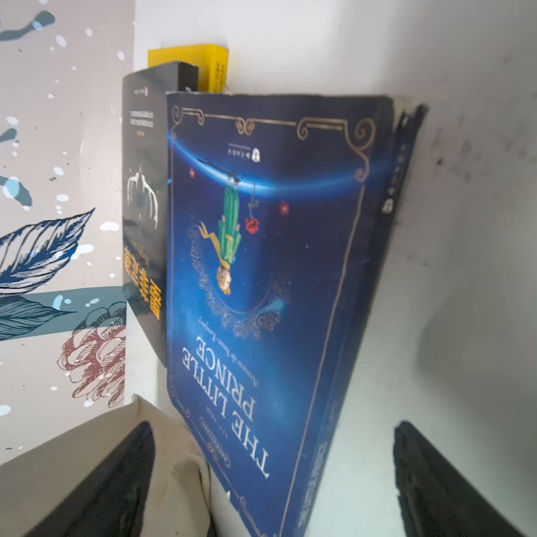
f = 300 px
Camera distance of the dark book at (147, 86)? 9.0in.
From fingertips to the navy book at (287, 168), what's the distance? 3.5in.
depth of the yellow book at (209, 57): 8.0in.
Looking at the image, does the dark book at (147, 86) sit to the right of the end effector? No.
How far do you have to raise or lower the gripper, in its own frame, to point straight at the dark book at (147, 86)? 3.9in up.
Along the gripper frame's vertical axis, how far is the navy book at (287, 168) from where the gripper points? 2.6in up.
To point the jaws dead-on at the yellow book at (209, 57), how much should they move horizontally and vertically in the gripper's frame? 1.8in to the left, then 4.5in up.
